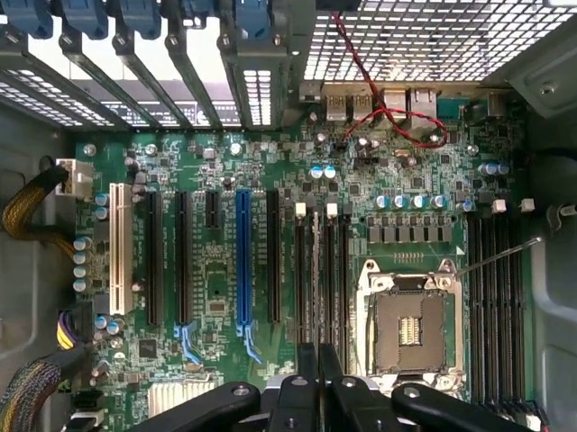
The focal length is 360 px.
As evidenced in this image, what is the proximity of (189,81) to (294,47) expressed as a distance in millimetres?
54

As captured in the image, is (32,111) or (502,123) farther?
(502,123)

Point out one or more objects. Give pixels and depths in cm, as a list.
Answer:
- ram [316, 271]: 24.4 cm
- bare processor socket [410, 324]: 25.0 cm

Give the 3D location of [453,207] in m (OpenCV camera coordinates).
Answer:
(0.120, -0.009, 0.255)

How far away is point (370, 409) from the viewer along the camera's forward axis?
0.084 meters

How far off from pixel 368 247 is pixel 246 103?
128 millimetres

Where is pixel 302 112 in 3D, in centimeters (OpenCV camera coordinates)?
(1.0, -7.6, 25.1)

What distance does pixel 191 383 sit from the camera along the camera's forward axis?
0.241 meters

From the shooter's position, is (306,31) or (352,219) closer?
(306,31)

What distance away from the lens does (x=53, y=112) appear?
0.203 metres

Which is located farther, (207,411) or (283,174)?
(283,174)

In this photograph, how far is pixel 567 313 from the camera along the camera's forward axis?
230mm

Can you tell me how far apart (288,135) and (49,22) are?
5.94 inches

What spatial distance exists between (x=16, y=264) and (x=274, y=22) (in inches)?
7.45

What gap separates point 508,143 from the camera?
25.8cm

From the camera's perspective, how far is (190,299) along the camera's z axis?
0.240m

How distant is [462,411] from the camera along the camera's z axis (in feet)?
0.272

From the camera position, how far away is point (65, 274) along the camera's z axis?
0.238 m
